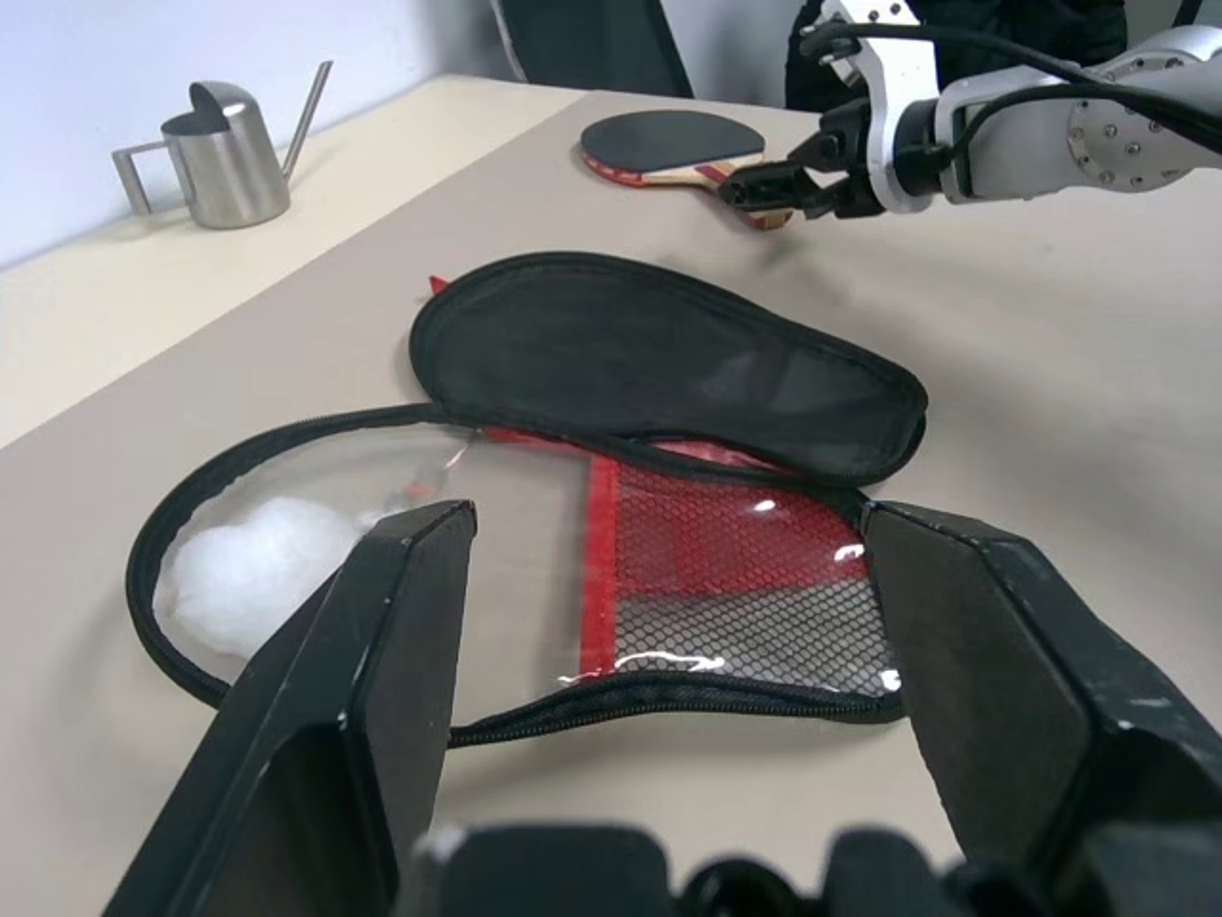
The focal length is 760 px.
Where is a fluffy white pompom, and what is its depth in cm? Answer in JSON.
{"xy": [249, 574], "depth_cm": 24.1}
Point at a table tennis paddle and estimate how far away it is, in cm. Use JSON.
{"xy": [638, 148], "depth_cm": 60.6}
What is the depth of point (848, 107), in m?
0.395
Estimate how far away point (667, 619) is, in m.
0.256
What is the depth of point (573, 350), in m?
0.388
